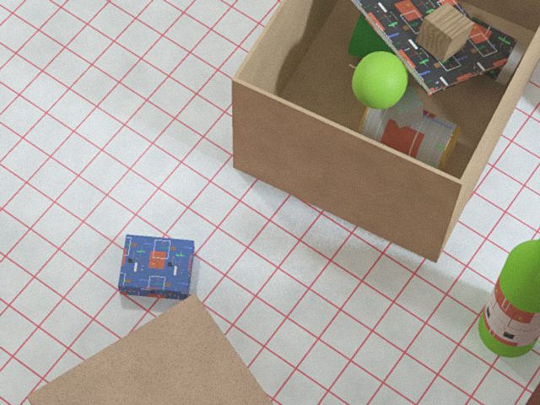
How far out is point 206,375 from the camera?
4.915ft

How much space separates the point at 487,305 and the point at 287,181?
308mm

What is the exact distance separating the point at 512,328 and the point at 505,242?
183 mm

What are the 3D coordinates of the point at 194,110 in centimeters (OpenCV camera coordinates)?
(-10.4, -12.6, 173.0)

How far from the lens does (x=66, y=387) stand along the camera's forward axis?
4.884 feet

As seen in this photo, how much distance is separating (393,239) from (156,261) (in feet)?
1.012

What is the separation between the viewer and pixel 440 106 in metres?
1.737

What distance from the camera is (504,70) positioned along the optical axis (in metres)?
1.708

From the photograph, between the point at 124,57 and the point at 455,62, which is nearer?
the point at 455,62

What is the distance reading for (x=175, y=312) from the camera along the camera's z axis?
1534 mm

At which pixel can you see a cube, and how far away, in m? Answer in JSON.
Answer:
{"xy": [444, 32], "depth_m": 1.553}

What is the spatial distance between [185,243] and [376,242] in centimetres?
25.1

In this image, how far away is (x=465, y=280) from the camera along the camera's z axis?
1.623m

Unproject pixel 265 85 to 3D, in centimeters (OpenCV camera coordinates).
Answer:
(-0.6, -15.2, 163.8)

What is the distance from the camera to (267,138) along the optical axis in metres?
1.574

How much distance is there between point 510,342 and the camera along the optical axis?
153.3cm

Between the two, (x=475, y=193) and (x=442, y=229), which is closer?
(x=442, y=229)

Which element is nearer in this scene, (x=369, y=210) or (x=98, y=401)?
(x=98, y=401)
